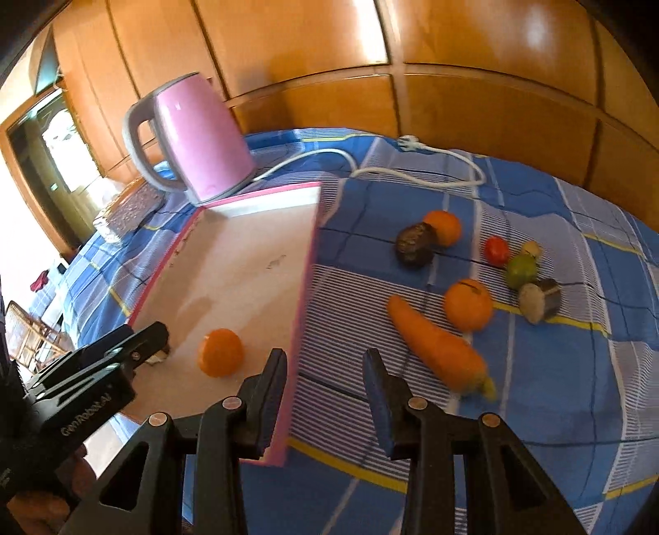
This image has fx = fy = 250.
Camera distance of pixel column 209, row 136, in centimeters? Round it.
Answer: About 32 cm.
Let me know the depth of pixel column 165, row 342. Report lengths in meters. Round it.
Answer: Maybe 0.15 m.
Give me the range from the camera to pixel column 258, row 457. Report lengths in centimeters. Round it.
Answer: Somewhere near 6 cm.
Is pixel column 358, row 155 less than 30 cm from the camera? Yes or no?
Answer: No
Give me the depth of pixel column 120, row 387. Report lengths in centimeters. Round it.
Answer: Looks like 8 cm.
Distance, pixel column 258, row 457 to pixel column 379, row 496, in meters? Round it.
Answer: approx 0.10 m
